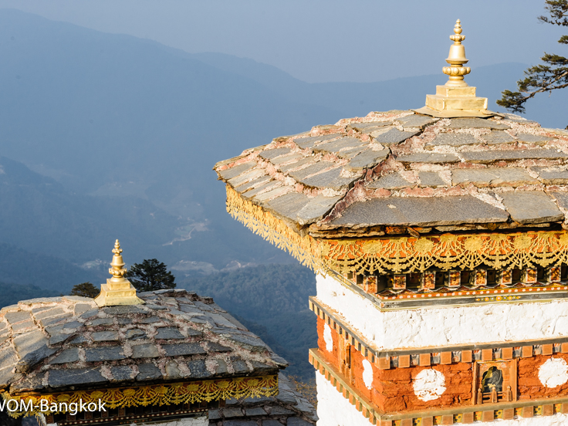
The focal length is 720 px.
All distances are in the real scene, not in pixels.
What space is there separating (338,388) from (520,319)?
4.87 feet

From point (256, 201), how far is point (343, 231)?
1.14 meters

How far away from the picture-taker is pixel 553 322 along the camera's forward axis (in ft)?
16.6

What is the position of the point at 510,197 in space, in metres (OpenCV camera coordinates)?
(1.48, -0.10, 4.69)

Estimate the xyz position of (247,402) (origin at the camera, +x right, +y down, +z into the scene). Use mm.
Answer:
(-481, 2488, 9422)

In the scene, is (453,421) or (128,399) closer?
(453,421)

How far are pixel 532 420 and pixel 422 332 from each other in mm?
1097

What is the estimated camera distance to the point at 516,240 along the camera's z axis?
15.4 feet

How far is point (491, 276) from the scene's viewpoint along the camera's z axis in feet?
16.3

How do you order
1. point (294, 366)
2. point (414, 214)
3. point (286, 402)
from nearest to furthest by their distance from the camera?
point (414, 214) → point (286, 402) → point (294, 366)

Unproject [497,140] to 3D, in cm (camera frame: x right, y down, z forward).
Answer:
(156, -53, 524)

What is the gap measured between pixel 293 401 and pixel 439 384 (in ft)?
16.2

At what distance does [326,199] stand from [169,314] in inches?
169

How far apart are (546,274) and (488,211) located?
2.82 feet

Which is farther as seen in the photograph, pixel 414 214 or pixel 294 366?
pixel 294 366

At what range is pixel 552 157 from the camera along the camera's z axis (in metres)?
5.05

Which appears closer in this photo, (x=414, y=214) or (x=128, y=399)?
(x=414, y=214)

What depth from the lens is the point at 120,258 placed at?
8.48 metres

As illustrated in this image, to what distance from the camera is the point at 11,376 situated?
7.27m

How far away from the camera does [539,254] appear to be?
4.74 m

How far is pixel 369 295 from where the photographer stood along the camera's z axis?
16.0 ft

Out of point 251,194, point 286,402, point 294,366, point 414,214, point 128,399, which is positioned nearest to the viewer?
point 414,214

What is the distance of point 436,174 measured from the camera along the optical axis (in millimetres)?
4831
